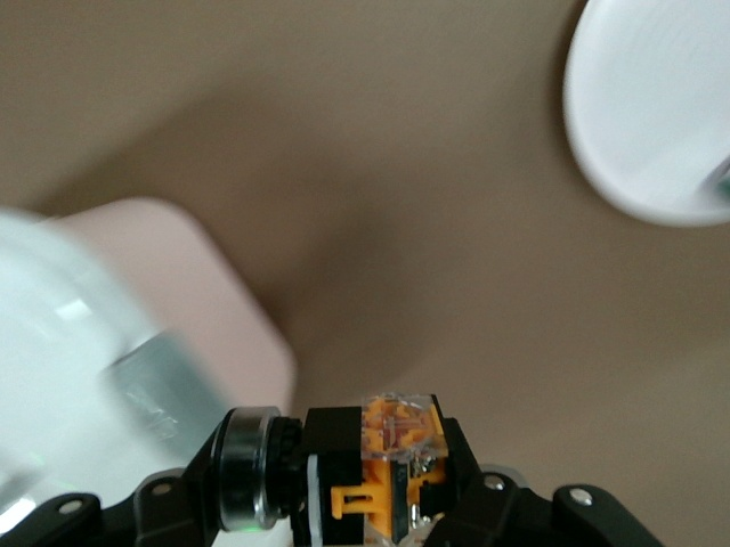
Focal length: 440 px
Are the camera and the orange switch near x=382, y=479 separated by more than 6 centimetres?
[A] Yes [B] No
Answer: A
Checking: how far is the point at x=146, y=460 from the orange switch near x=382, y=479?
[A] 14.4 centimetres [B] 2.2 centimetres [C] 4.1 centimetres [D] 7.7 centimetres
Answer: A
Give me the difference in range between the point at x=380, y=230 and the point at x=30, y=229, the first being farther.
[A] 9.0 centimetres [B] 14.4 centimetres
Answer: B
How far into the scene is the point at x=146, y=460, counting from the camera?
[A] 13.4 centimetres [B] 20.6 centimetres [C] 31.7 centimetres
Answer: B
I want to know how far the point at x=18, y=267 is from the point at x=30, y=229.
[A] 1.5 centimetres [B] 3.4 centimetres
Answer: A
